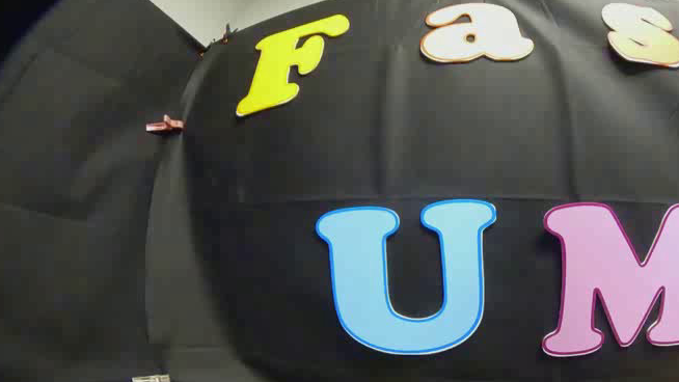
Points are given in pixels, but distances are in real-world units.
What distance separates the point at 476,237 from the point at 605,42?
59.7 centimetres

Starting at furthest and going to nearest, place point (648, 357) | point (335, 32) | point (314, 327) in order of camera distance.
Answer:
point (335, 32) → point (314, 327) → point (648, 357)

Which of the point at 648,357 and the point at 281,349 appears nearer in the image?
the point at 648,357

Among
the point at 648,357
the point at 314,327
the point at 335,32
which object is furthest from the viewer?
the point at 335,32

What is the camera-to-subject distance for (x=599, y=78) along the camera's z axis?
1.601 ft

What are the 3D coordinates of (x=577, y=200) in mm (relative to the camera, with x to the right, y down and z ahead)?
(397, 1, 460)

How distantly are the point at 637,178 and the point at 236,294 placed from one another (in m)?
0.891

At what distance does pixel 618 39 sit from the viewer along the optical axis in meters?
0.479

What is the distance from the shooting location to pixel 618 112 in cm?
45.6

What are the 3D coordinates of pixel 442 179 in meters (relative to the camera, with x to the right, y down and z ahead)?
(0.184, -0.028, 0.583)

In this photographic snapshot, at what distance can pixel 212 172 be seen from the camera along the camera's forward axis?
81.5 cm

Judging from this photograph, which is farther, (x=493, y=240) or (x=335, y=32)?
(x=335, y=32)

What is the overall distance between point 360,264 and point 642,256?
0.521m

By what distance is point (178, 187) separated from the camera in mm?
825

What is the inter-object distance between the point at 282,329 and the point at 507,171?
59.1 cm

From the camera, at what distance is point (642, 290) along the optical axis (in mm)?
363

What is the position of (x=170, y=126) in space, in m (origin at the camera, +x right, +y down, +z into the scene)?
(-0.490, -0.230, 0.849)

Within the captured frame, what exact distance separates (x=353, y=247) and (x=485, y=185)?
0.905 feet

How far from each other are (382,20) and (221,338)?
3.215 feet

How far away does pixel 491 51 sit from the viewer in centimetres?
61.9

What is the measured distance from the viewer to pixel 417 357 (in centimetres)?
53.2

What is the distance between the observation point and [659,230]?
1.202 feet
